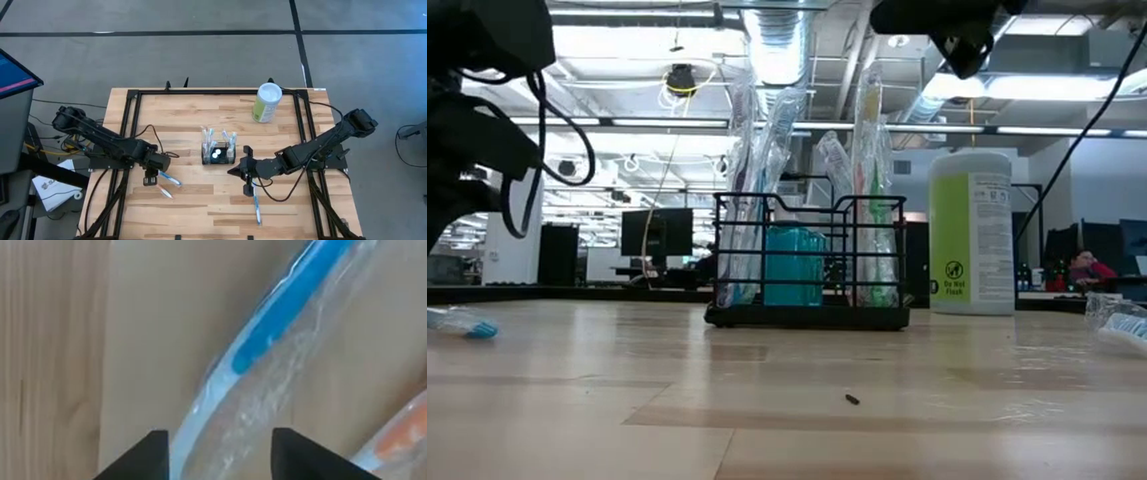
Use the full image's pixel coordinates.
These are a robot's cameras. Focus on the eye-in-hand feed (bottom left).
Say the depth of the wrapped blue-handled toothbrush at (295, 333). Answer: 12.5 centimetres
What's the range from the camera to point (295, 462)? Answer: 8.9 centimetres
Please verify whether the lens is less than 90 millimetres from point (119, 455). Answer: No
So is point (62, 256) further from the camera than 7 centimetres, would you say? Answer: Yes
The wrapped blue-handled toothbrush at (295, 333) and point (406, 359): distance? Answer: 3.4 centimetres
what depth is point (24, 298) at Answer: 11.2 centimetres
